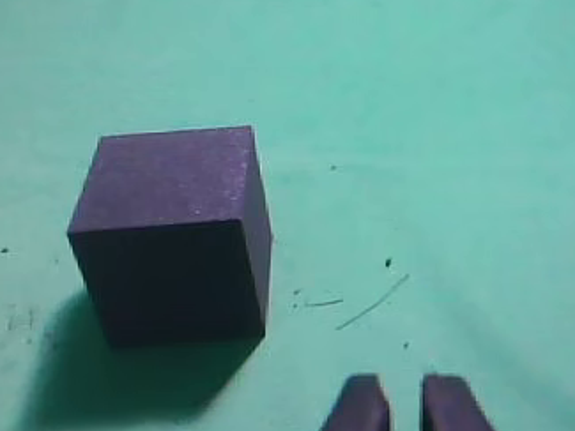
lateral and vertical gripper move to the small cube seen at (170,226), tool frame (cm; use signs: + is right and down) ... -6.9, 5.3
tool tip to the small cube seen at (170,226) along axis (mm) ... 149
